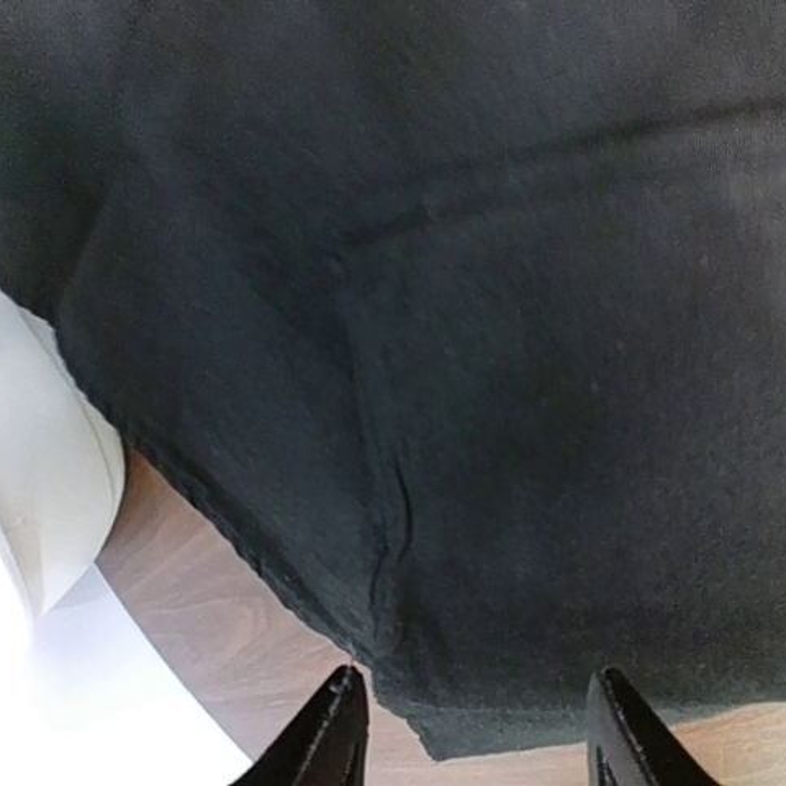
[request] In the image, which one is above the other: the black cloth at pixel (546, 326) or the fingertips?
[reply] the black cloth at pixel (546, 326)
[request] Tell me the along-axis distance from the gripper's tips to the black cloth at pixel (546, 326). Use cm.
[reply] 3.3 cm
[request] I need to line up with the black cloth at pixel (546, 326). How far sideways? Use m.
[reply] right 0.012 m
